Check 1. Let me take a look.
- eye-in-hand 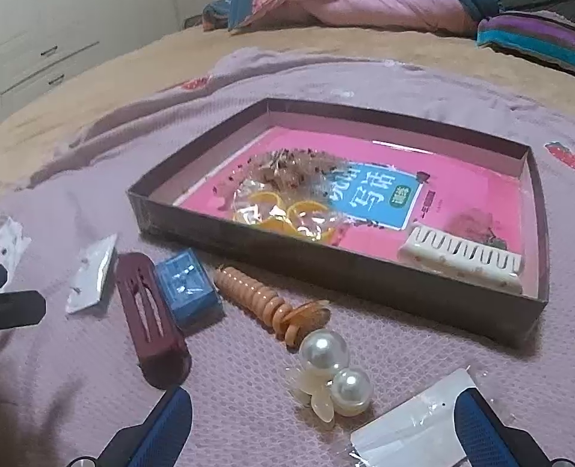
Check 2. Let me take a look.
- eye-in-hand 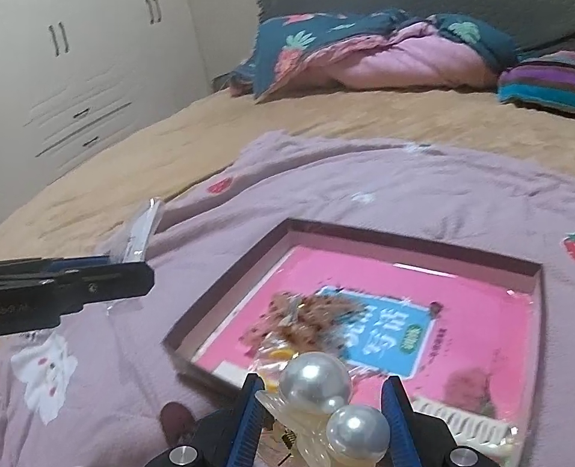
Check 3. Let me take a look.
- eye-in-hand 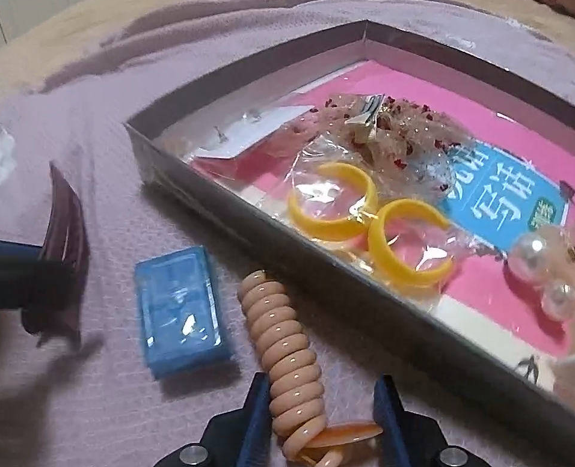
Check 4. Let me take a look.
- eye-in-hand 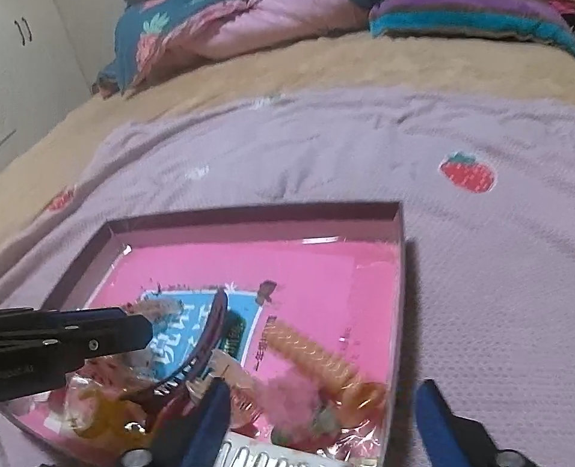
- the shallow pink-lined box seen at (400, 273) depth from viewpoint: 22.6 centimeters
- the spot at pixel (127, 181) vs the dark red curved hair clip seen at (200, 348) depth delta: 28.1 centimeters
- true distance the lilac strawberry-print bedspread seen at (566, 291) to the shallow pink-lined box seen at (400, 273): 12.5 centimeters
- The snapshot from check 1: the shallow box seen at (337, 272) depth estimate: 21.5 centimeters
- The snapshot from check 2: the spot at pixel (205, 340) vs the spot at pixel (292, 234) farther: The spot at pixel (292, 234)
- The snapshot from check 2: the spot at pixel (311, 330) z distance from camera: 30.6 centimeters
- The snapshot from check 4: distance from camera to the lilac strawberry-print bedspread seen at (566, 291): 20.2 centimeters
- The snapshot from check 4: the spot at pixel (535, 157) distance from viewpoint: 33.2 centimeters
